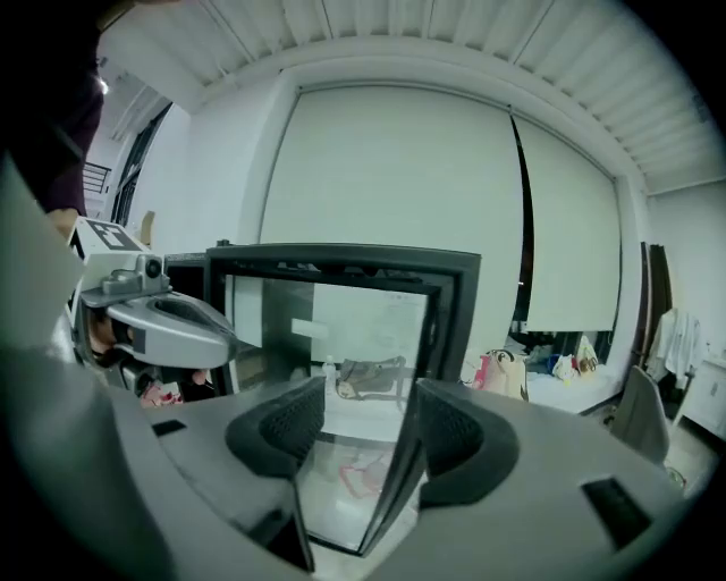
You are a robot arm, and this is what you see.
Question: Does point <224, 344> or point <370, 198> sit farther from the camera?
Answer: point <370, 198>

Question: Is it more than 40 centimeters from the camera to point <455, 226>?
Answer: Yes.

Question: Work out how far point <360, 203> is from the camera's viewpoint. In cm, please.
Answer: 94

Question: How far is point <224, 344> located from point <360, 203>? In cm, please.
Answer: 101

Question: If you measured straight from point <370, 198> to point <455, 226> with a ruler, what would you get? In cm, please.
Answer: 53

